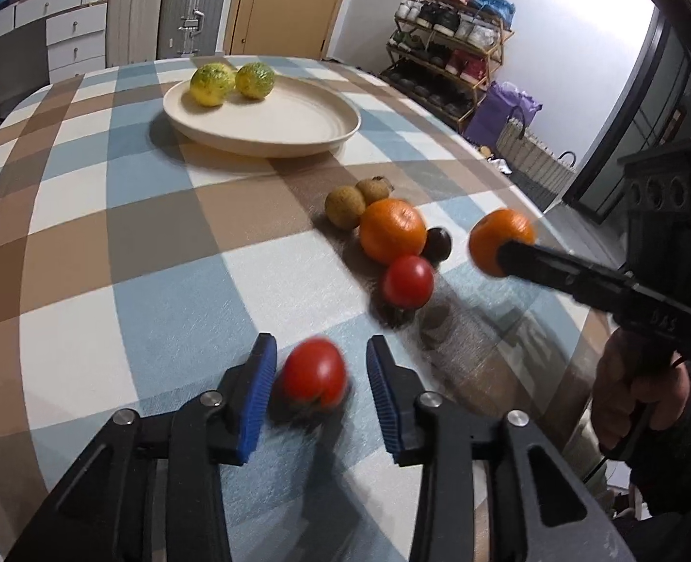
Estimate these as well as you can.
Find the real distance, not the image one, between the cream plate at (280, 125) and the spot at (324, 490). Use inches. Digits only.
14
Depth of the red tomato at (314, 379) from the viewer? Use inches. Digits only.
5
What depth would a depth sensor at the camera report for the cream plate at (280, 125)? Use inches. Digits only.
13
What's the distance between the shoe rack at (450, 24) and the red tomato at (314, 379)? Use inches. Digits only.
90
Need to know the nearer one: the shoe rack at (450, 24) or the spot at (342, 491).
spot at (342, 491)
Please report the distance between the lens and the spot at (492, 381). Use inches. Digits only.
8
